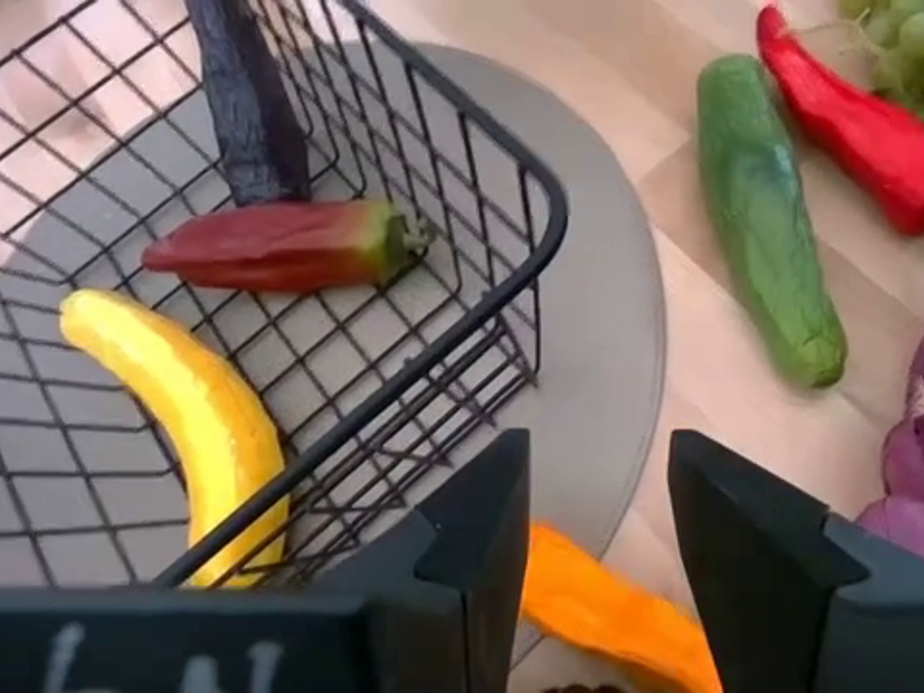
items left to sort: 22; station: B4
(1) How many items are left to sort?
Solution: 22 items
(2) How much space is there between your fingertips and the carrot at pixel column 609, row 607? Answer in a sentence.
Solution: Right now, the carrot at pixel column 609, row 607 is 0.128 m from the gripper tips.
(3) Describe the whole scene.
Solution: A black wire basket sits on a round grey mat on a light wooden surface, holding a curved yellow item, a reddish pepper and a dark, wrinkled long item. More fruit and vegetable items lie around it on the right, in green, red and purple. Dark gripper jaws reach in from the bottom, with an orange item between them.
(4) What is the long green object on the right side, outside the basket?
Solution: It looks like a green cucumber.
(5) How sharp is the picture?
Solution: The picture is a little soft, though the main objects are still easy to make out.
